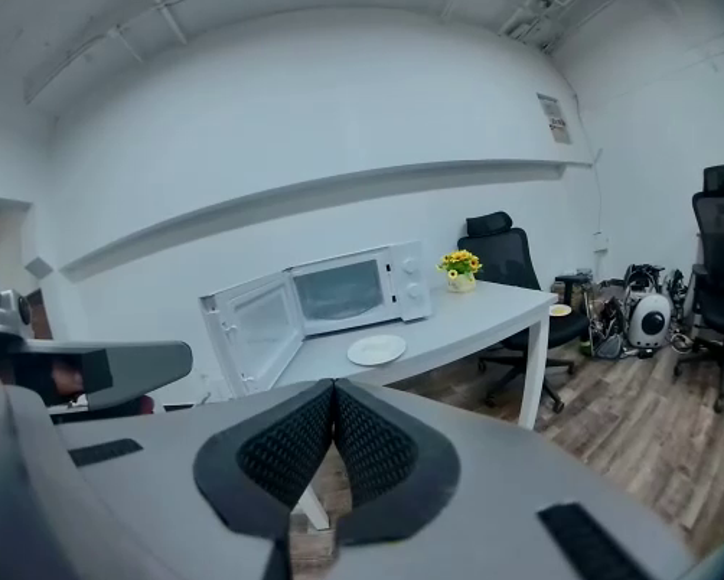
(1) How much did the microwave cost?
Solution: The photo can't show what the microwave cost.
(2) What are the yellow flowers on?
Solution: The white table.
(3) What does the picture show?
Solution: A robot gripper faces a white table with an open microwave, a plate and a small pot of yellow flowers, with black office chairs and assorted equipment in the room.
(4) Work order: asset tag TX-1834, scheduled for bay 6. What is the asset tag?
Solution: The asset tag is TX-1834.
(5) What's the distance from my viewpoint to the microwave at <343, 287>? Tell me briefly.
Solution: I'd estimate 94.7 cm.
